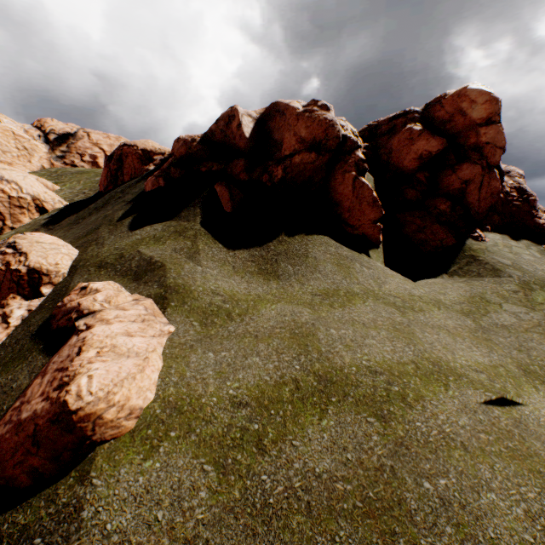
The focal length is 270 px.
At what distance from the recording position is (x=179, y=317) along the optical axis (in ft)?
22.6

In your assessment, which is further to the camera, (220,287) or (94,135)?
(94,135)

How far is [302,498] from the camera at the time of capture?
416 centimetres

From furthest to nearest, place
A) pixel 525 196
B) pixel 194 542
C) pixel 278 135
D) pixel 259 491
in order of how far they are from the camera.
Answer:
pixel 525 196
pixel 278 135
pixel 259 491
pixel 194 542

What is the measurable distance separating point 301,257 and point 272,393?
17.8ft

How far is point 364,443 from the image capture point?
4801 millimetres

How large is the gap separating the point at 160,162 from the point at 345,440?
777 inches

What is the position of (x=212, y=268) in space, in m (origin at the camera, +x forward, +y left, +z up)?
(8.73, 1.92, 0.12)

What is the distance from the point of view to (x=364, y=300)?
28.3 feet

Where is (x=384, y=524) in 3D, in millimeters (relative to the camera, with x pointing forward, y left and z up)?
(3955, -1625, -3652)

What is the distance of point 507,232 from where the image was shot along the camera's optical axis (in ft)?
54.2

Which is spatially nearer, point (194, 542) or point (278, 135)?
point (194, 542)

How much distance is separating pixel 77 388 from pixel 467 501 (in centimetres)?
638

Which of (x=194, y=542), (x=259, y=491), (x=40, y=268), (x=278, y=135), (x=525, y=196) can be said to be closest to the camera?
(x=194, y=542)

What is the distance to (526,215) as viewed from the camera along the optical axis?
1656cm

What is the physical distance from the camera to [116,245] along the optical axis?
9695 mm

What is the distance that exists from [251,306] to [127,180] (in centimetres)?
1701

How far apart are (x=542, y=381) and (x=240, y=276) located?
29.4ft

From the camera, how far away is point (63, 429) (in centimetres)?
411

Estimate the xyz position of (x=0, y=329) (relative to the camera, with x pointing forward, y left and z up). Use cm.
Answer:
(744, 743, -155)

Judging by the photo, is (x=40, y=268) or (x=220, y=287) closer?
(x=220, y=287)

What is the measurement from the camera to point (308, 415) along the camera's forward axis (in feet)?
16.8

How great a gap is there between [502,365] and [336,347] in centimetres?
501
